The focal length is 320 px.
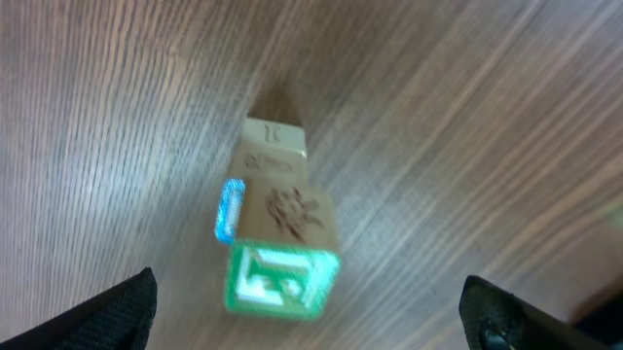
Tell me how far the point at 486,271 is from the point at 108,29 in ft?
0.884

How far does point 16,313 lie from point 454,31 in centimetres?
34.1

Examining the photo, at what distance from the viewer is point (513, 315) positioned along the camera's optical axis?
0.233ft

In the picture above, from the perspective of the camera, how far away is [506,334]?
0.073m

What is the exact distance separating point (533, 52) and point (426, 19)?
0.056m

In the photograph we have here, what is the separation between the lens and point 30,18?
5.20 inches

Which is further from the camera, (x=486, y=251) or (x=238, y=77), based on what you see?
(x=486, y=251)

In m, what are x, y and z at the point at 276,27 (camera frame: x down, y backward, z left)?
(-0.064, -0.137, 0.014)

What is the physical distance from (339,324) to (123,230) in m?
0.174

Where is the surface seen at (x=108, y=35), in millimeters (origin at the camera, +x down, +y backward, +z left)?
(-61, -136, 87)

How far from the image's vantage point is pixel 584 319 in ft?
0.868

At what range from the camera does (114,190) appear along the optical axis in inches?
7.02

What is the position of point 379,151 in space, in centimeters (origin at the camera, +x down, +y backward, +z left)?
(-1.3, -17.1, -3.8)

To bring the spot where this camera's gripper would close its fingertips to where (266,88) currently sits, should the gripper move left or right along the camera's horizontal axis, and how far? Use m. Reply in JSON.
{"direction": "left", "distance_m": 0.020}

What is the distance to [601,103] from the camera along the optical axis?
162mm

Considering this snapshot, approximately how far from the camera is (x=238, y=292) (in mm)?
92

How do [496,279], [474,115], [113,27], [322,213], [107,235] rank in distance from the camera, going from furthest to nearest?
1. [496,279]
2. [107,235]
3. [474,115]
4. [113,27]
5. [322,213]

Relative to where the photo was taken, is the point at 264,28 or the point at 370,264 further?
the point at 370,264

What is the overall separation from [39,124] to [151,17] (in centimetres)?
8.3

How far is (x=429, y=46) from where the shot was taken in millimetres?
143

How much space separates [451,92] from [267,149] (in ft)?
0.315

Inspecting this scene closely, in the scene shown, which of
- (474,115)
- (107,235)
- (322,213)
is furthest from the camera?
(107,235)

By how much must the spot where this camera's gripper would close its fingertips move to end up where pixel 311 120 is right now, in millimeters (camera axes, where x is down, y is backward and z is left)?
(-63, -65, -2)

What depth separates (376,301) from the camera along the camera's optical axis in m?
0.240

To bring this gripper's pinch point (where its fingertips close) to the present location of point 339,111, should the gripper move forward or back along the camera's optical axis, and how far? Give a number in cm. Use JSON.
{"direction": "forward", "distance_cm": 6.3}

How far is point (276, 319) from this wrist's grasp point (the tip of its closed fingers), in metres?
0.173

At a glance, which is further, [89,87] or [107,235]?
[107,235]
